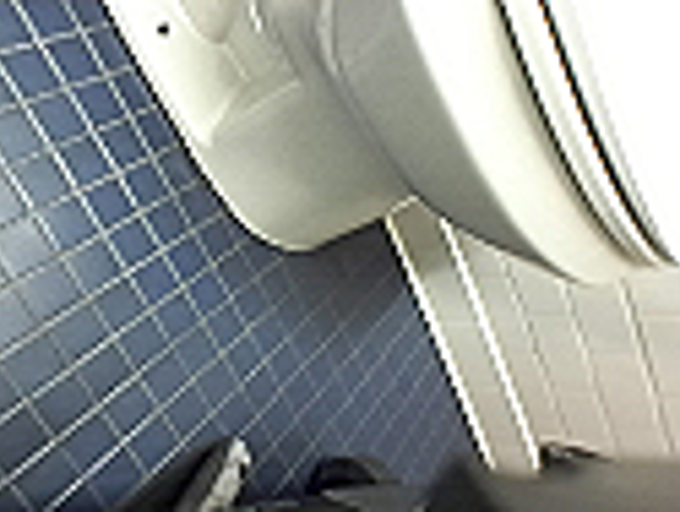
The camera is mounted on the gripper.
**Straight-line distance, the surface at 100,24 to the surface at 155,155?**
16.4cm

**Tell me which of the surface at 443,40 and the surface at 345,117 is more distant from the lens.**
The surface at 345,117

**What's nearer the camera in this picture, the surface at 155,155 or the surface at 568,117?**
The surface at 568,117

**What's the z-distance of the surface at 274,443 from the camera?**
66.6cm

**Does the gap between the lens and the surface at 100,24 exceed 35cm?**
Yes

**Report the depth value at the surface at 106,84.**
56.5cm

**Using depth, how far is the surface at 568,117 from the surface at 106,84?**
50.2cm

